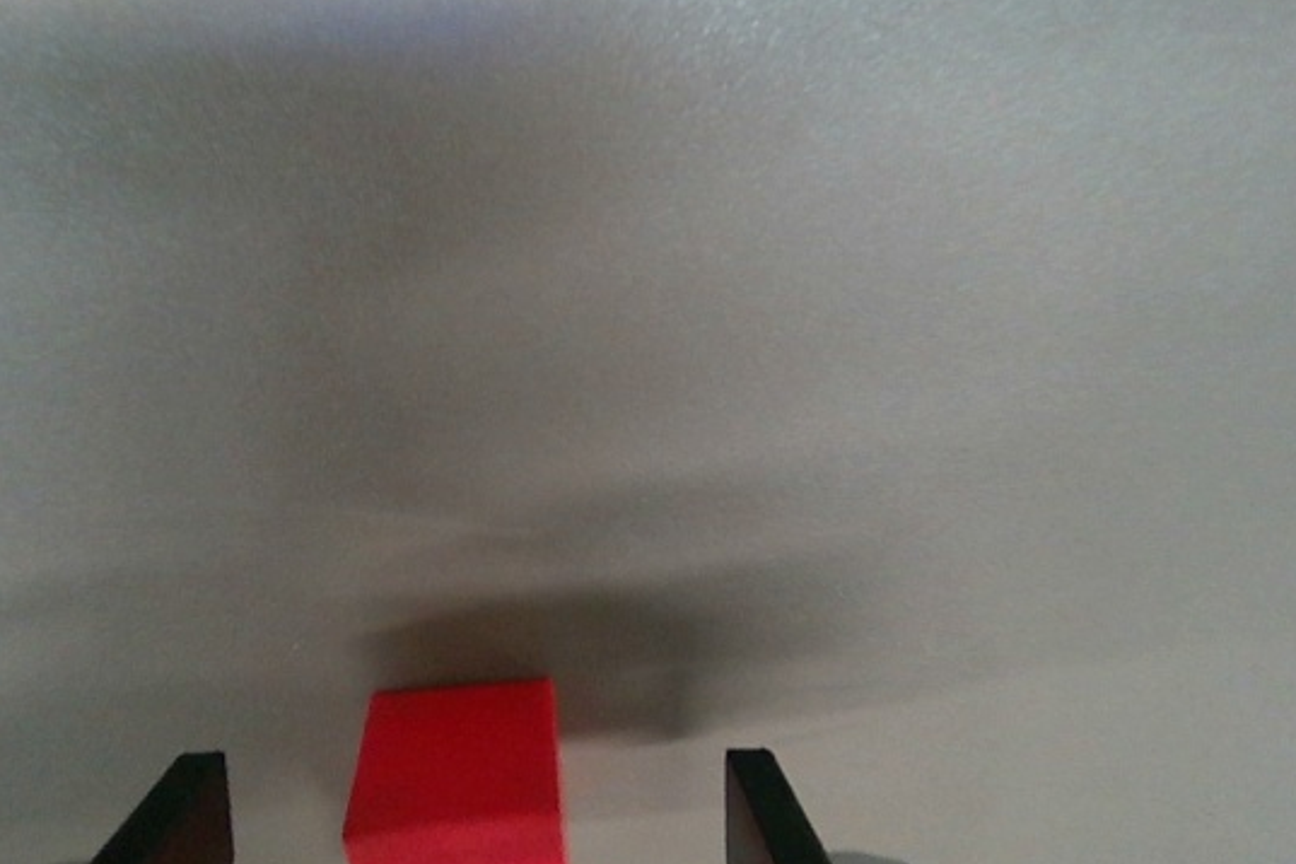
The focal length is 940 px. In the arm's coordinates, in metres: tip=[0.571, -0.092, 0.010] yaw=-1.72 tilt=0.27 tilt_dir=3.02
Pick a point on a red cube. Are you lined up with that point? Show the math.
Red cube: at (462, 860)
Spot straight below the gripper: (477, 773)
Gap right in the picture ≈ -0.001 m
Gap up in the picture ≈ -0.005 m
Picture right, in the arm's axes = (cos(yaw), sin(yaw)) = (cos(-1.72), sin(-1.72)) = (-0.149, -0.989)
Picture up, in the arm's axes = (-sin(yaw), cos(yaw)) = (0.989, -0.149)
Move = gap right * picture right + gap up * picture up = -0.001 * (-0.149, -0.989) + (-0.005) * (0.989, -0.149) = (-0.005, 0.002) m
New position = tip + move = (0.571, -0.092) + (-0.005, 0.002) = (0.566, -0.090) m
Length of the move = sqrt((-0.005)^2 + 0.002^2) = 0.005 m
Lined up (within 0.02 m)? 0.005 < 0.02, so yes
